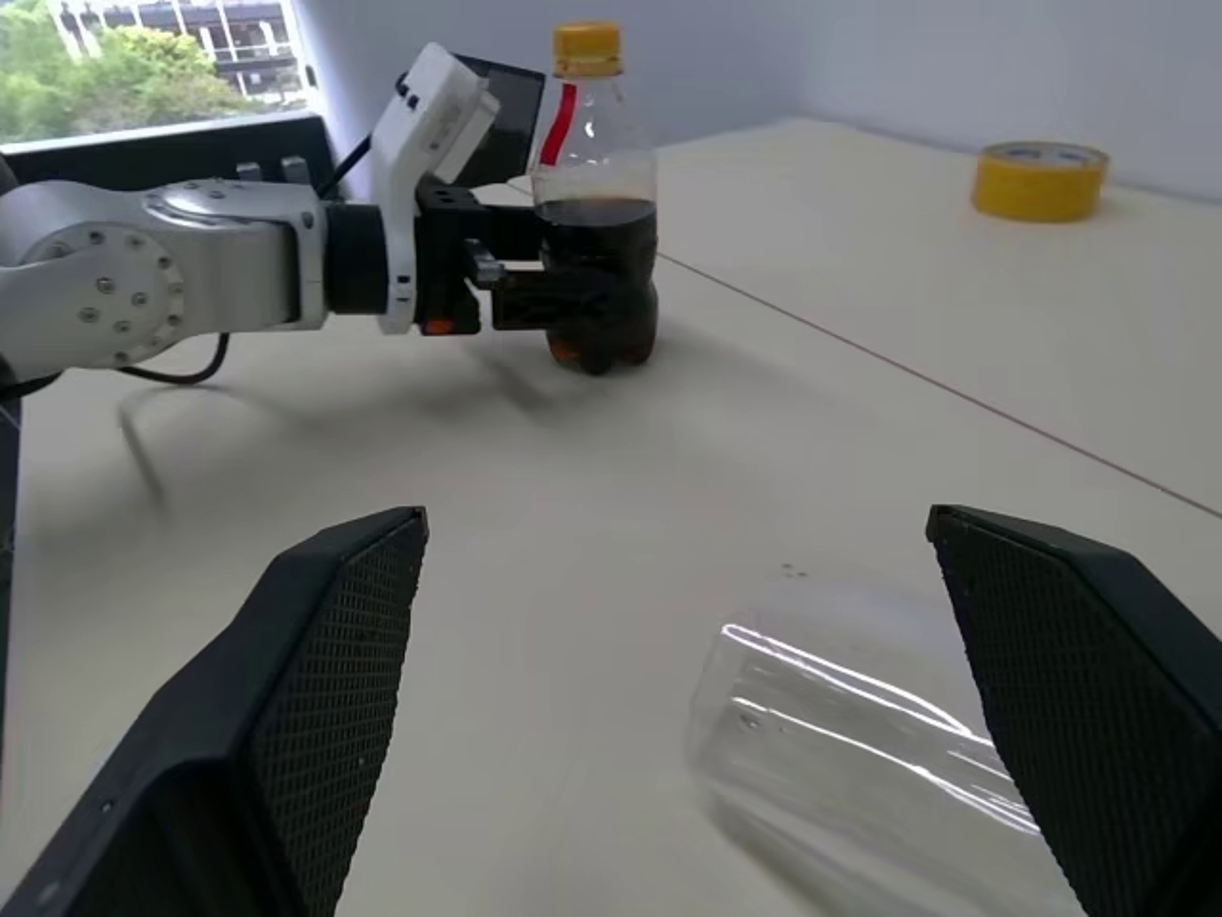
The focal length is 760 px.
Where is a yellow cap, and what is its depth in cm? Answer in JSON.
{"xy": [587, 46], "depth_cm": 32.2}
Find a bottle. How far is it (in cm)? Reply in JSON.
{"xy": [596, 167], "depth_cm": 34.2}
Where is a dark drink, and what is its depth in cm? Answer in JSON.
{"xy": [608, 234], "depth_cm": 35.7}
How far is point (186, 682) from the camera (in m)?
0.06
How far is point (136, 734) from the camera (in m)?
0.06
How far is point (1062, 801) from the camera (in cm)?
7.4
